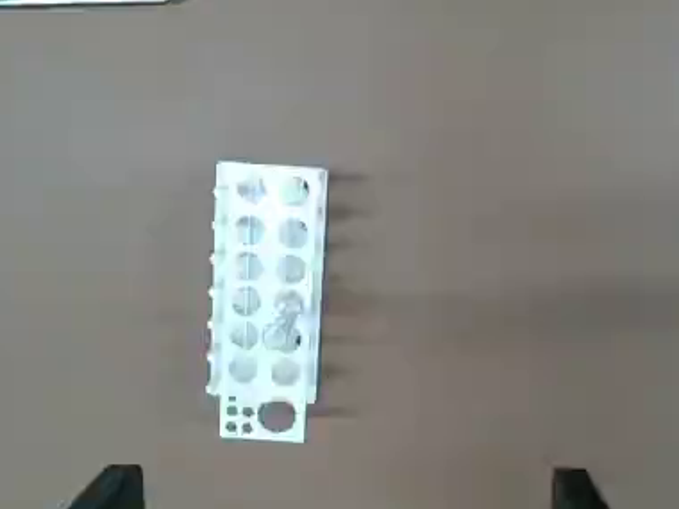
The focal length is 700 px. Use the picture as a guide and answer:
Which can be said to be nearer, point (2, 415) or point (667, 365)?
point (667, 365)

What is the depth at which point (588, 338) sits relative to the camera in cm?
63.8

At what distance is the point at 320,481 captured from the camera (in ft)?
2.212

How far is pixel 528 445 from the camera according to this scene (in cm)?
65.6

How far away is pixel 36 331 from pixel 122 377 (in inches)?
3.56

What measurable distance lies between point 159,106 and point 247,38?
9.9 cm

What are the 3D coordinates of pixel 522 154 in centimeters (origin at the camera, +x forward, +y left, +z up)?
(61.8, -16.6, 9.1)

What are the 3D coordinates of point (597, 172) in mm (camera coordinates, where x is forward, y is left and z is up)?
(616, -235, 75)

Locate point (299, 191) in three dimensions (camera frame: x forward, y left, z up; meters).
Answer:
(0.554, 0.031, 0.050)

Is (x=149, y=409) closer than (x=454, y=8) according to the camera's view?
No

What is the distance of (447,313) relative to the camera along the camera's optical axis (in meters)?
0.643

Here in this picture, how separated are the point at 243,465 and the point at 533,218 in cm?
36.2

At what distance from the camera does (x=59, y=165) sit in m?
0.647

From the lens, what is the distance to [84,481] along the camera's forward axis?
688 mm

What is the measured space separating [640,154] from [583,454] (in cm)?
29.0

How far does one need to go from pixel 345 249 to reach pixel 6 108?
0.331m

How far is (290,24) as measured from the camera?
0.616 metres

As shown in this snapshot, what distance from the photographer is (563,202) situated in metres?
0.622

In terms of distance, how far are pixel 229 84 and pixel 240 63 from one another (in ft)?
0.070

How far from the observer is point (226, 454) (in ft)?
2.218

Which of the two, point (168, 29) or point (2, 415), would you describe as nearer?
point (168, 29)
